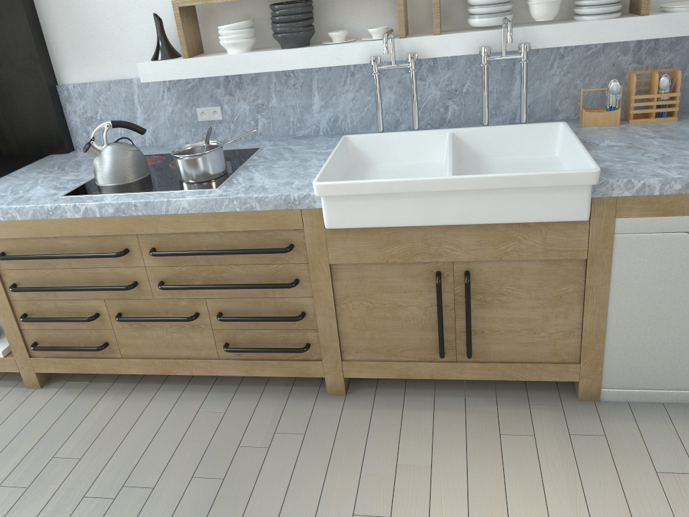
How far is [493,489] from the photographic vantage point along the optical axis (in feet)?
6.92

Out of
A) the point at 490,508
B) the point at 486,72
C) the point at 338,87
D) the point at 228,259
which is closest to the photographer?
the point at 490,508

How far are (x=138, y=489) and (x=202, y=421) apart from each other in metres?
0.40

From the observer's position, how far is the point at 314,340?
259 centimetres

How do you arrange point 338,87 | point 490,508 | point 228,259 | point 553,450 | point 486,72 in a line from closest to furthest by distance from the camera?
point 490,508
point 553,450
point 228,259
point 486,72
point 338,87

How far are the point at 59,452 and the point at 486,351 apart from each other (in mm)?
1845

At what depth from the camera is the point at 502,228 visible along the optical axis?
223 cm

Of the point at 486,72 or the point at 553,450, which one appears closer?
the point at 553,450

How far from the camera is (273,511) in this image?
2.12 metres

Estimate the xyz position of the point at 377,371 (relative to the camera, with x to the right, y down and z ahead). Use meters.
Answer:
(0.14, 0.57, 2.58)

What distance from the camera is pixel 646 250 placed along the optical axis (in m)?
2.17

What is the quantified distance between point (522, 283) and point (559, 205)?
1.15 ft

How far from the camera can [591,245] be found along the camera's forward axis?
2196 mm

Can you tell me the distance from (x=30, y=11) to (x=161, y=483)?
8.07ft

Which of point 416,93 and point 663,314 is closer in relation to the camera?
point 663,314

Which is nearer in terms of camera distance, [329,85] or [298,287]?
[298,287]

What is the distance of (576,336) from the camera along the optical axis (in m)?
2.37

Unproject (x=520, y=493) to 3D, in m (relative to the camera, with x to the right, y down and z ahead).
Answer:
(0.61, 0.88, 2.08)

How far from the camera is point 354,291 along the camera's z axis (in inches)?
96.6

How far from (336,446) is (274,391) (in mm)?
485

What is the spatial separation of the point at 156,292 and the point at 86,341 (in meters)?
0.49

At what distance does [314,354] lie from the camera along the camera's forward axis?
8.58 feet

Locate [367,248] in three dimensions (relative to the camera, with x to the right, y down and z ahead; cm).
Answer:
(9, 3, 235)
